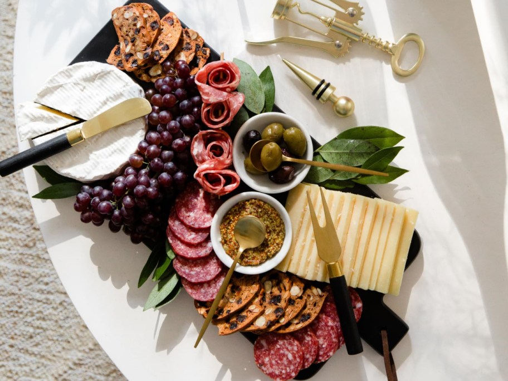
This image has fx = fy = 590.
How wide do my fingers need to spread to hold the sliced block cheese at pixel (356, 235)?

9.1 cm

How wide do my fingers need to spread to hold the green leaf sprig at pixel (357, 155)?

6.0 cm

Along its longest axis, how long is the gold spoon at pixel (283, 157)?

14.0 cm

which is bigger between the green leaf sprig at pixel (357, 155) and the gold serving utensil at pixel (335, 276)

the gold serving utensil

